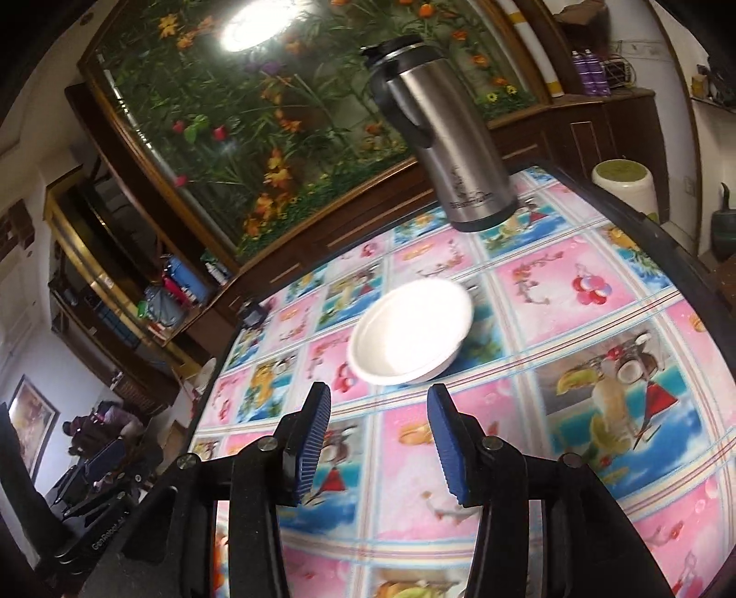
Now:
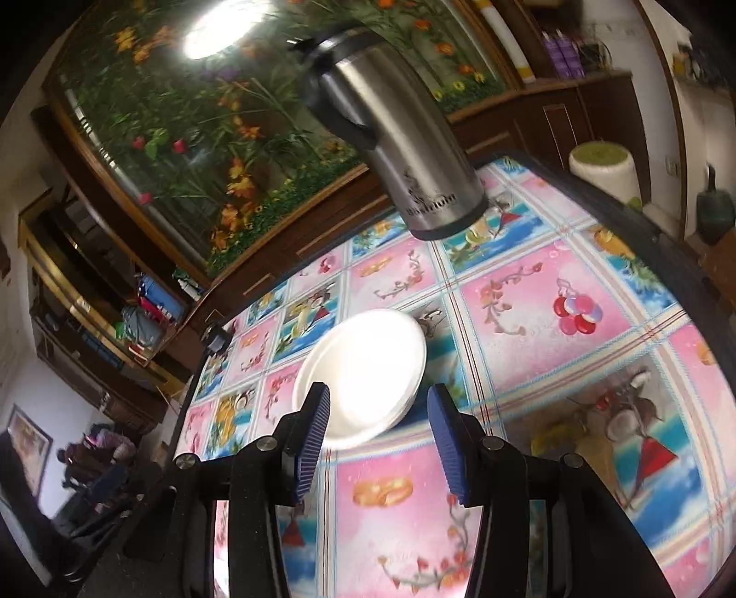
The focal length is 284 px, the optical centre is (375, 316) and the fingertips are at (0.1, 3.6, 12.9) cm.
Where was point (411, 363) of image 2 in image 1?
[458, 322]
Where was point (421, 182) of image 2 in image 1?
[464, 180]
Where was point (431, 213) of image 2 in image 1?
[471, 207]
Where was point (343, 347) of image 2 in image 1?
[395, 310]
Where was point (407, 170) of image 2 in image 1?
[453, 169]
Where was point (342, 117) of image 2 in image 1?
[406, 118]
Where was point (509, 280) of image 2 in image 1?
[537, 264]
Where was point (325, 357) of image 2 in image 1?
[379, 317]
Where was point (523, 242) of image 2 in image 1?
[548, 235]
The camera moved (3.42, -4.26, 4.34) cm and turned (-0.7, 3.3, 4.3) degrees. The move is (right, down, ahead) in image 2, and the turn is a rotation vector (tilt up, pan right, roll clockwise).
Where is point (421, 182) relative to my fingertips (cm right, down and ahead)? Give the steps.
Match in image 1: (464, 180)
Lens distortion: too large to triangulate
Depth by eye: about 30.5 cm
Right of the camera: about 5.5 cm
Down from the camera: about -15.8 cm
Offset = (right, down, depth) - fingertips = (5.5, -15.8, 30.5) - (0.1, 3.6, 12.9) = (5.4, -19.4, 17.6) cm
Is that point where the fingertips would close? no
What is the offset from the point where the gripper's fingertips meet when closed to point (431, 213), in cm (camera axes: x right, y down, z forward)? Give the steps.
Match in image 1: (471, 207)
Lens distortion: too large to triangulate
Depth by eye: about 33.1 cm
Right of the camera: about 7.0 cm
Down from the camera: about -12.8 cm
Offset = (right, down, depth) - fingertips = (7.0, -12.8, 33.1) - (0.1, 3.6, 12.9) = (6.9, -16.4, 20.2) cm
Is that point where the fingertips would close? no
